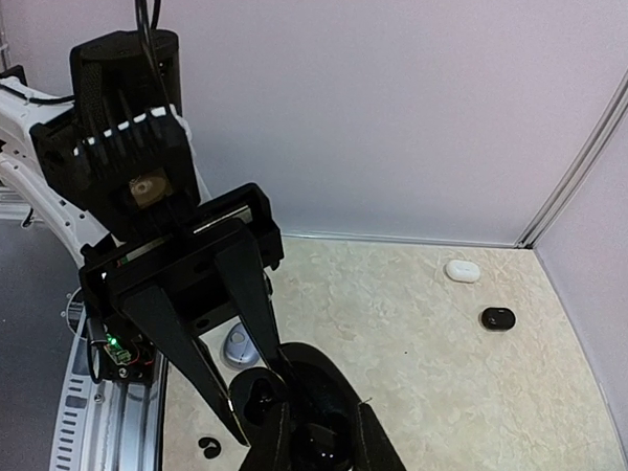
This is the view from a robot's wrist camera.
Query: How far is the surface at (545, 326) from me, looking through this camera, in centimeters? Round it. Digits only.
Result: 55
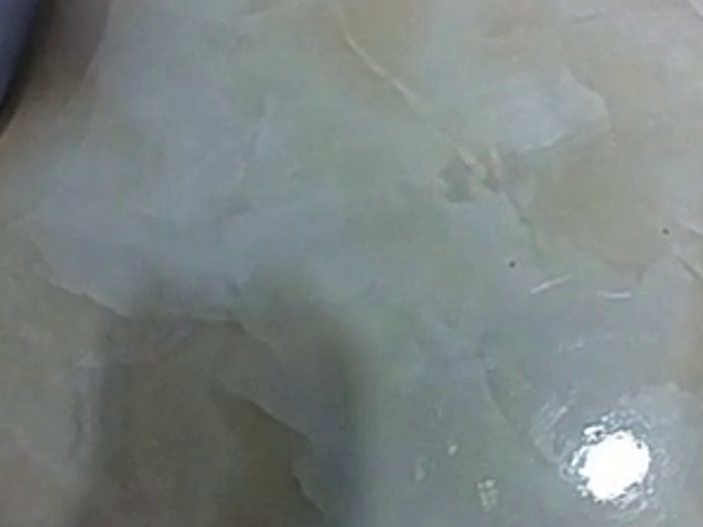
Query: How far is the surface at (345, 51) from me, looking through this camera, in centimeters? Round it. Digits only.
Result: 12
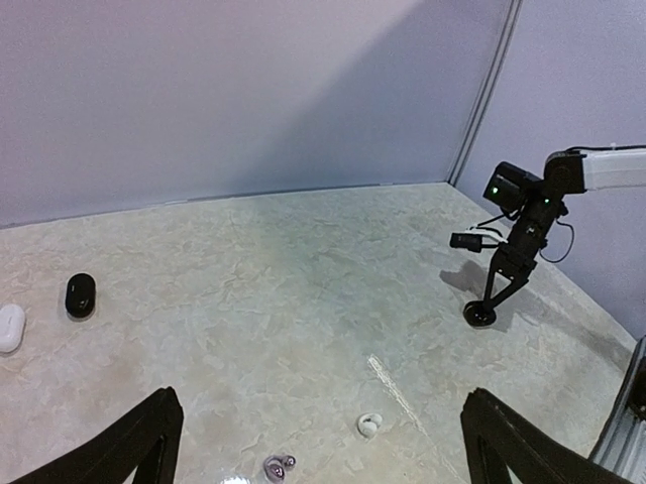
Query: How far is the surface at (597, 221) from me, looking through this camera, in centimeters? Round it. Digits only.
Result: 66
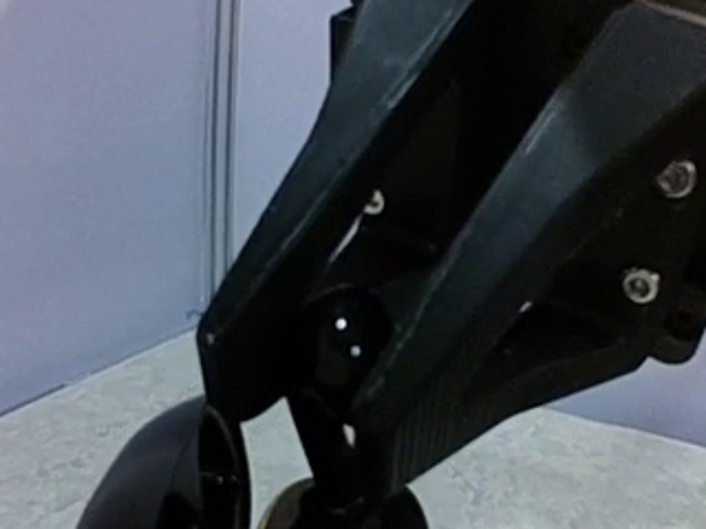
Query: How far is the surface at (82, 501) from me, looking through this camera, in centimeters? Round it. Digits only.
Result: 60
